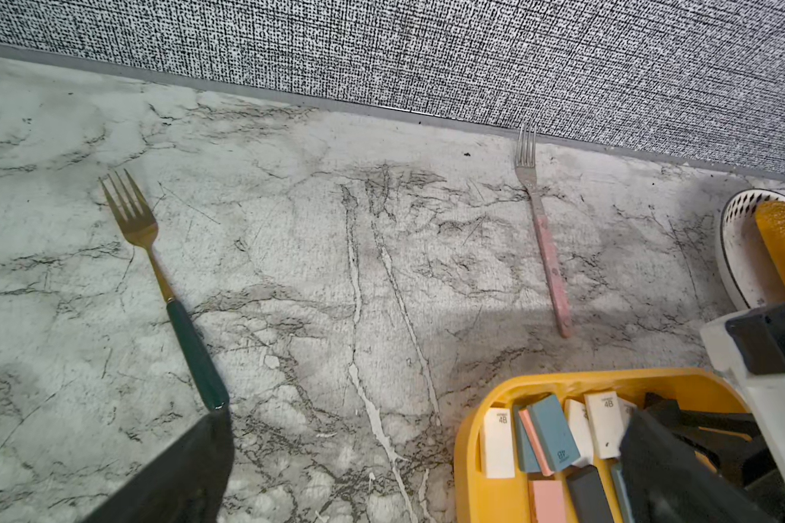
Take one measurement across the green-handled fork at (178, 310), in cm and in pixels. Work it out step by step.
Real size ≈ 19.4 cm
Edge pixels: (115, 177), (225, 406)
Size in the image = √((225 - 115)² + (406 - 177)²) = 254 px
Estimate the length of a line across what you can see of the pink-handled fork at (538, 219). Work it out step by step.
Real size ≈ 21.2 cm
Edge pixels: (520, 127), (562, 336)
Size in the image = √((562 - 520)² + (336 - 127)²) = 213 px
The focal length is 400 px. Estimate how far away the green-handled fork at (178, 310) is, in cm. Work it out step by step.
Depth = focal length × real size / size in the image = 400 × 19.4 / 254 = 30.6 cm
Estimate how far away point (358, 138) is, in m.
0.40
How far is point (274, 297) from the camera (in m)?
0.32
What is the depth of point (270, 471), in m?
0.27
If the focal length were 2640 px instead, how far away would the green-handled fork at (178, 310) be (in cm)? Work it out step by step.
Depth = focal length × real size / size in the image = 2640 × 19.4 / 254 = 201.6 cm
